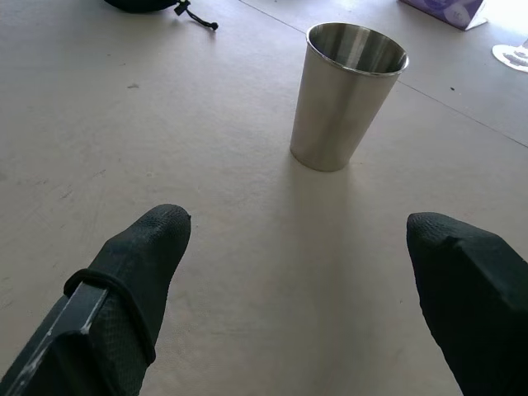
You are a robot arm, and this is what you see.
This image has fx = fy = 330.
the cup width estimate: 0.051 m
the cup len: 0.091 m
